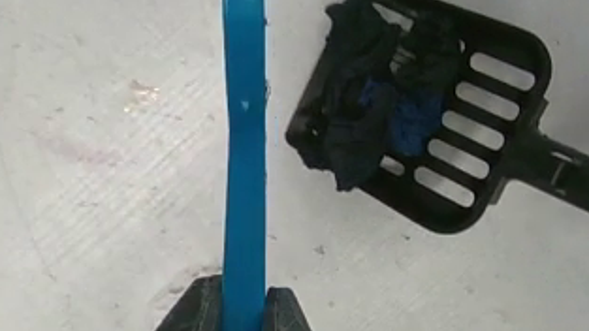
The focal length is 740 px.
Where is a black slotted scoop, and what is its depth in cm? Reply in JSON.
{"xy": [486, 66], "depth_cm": 36.7}
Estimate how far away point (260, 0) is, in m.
0.136
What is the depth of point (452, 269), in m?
0.408
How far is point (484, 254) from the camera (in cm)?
40.7
